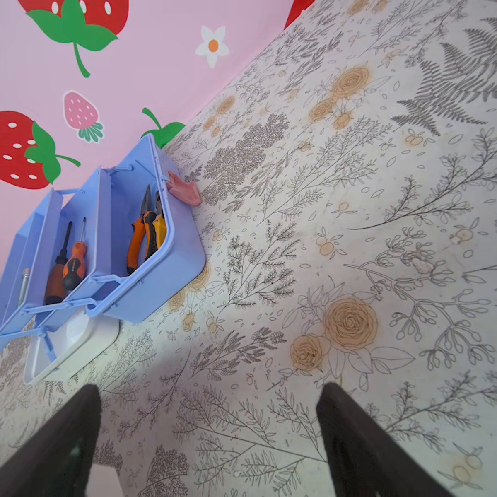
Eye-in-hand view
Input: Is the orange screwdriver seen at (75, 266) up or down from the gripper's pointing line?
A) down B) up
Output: A
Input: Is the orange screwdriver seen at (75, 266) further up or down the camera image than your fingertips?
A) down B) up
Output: B
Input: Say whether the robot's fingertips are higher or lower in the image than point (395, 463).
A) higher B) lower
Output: A
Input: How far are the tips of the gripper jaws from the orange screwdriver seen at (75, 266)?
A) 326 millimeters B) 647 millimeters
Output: A
